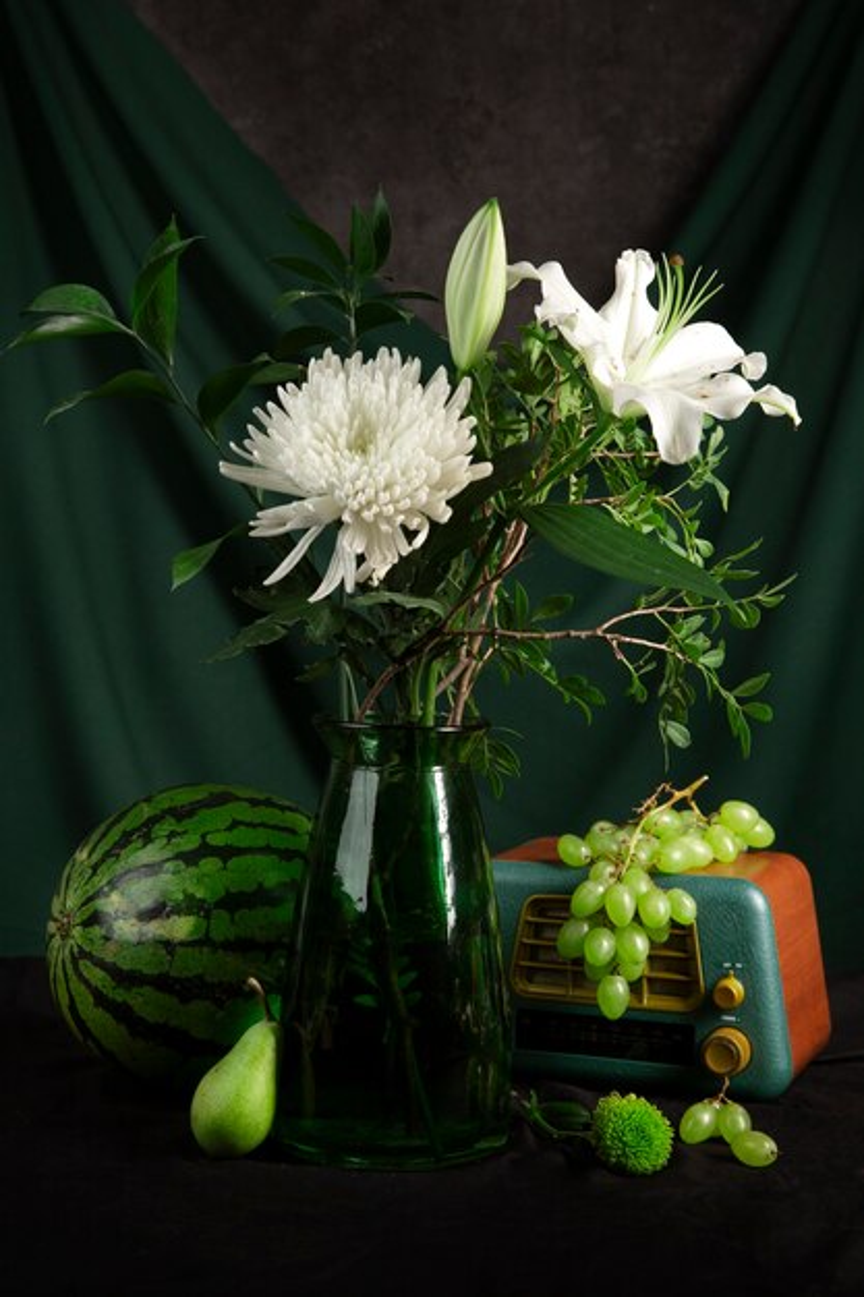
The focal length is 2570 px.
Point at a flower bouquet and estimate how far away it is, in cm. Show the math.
Position in the image: (444, 610)
Edge pixels: (386, 1165), (485, 204)
Span in pixels = √((485 − 386)² + (1165 − 204)²) = 966 px
Real span ≈ 53.4 cm
Distance from the camera = focal length × real span / span in pixels = 2570 × 53.4 / 966 = 142.1 cm
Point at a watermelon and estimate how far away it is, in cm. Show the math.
Position in the image: (177, 925)
Edge pixels: (104, 1057), (249, 788)
Span in pixels = √((249 − 104)² + (1057 − 788)²) = 306 px
Real span ≈ 18.9 cm
Distance from the camera = focal length × real span / span in pixels = 2570 × 18.9 / 306 = 158.7 cm
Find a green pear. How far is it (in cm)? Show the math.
Position in the image: (239, 1090)
Edge pixels: (216, 1157), (266, 997)
Span in pixels = √((266 − 216)² + (1157 − 997)²) = 168 px
Real span ≈ 9.4 cm
Distance from the camera = focal length × real span / span in pixels = 2570 × 9.4 / 168 = 143.8 cm
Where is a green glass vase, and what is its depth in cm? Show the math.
Position in the image: (394, 962)
Edge pixels: (390, 1165), (402, 726)
Span in pixels = √((402 − 390)² + (1165 − 726)²) = 439 px
Real span ≈ 24.3 cm
Distance from the camera = focal length × real span / span in pixels = 2570 × 24.3 / 439 = 142.3 cm
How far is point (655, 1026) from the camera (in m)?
1.590
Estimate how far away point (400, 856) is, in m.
1.421
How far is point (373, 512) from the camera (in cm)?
131.5
